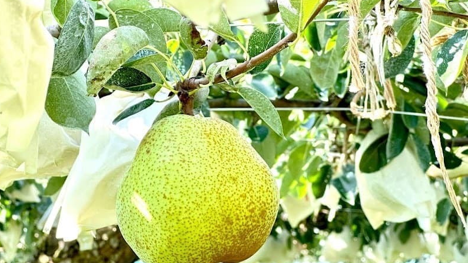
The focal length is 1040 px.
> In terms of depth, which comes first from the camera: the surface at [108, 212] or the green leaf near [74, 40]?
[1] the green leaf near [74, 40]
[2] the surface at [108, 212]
1
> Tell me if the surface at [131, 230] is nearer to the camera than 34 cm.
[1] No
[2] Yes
1
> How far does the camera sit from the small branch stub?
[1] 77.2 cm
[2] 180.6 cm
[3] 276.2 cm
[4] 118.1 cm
1
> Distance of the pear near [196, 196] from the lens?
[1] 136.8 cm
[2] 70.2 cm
2
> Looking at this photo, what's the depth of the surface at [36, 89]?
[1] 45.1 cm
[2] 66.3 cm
2
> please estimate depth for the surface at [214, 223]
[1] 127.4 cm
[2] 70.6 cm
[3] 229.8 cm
2
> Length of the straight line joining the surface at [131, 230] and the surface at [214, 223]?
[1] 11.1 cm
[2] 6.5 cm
2
